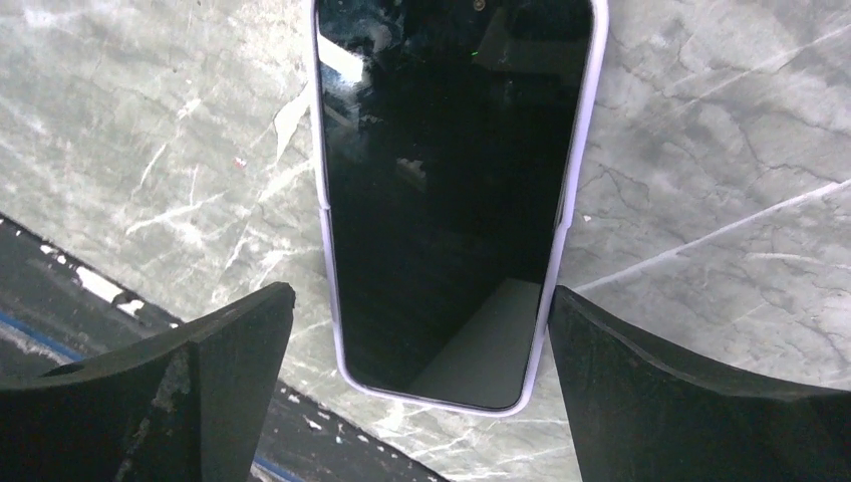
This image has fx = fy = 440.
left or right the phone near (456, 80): right
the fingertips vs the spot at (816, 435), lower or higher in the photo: higher
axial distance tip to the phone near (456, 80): 2.8 centimetres
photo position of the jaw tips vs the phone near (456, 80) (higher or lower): lower
